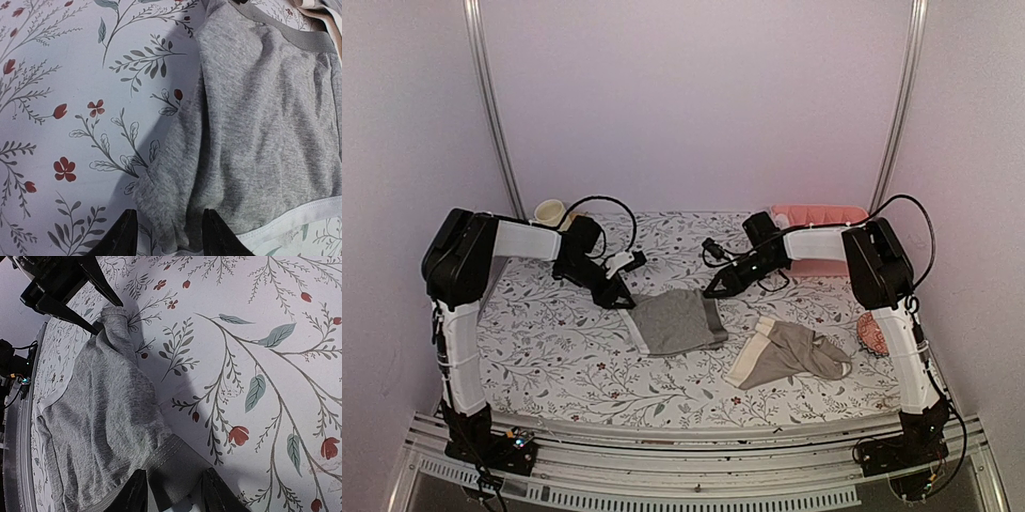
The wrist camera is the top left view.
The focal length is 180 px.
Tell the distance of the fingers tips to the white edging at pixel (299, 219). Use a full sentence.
The gap between the jaw tips and the white edging at pixel (299, 219) is about 4.0 in.

